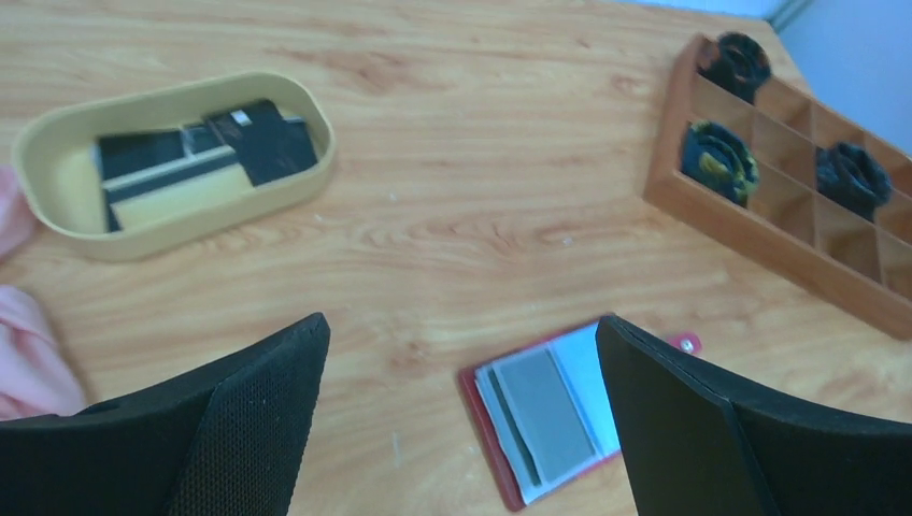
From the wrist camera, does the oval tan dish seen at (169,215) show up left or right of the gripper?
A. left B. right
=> A.
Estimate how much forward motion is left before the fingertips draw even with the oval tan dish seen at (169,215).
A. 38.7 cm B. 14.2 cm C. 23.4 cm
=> B.
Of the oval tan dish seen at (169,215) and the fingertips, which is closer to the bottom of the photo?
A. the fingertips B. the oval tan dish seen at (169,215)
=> A.
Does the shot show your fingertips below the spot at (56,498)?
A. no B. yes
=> A.
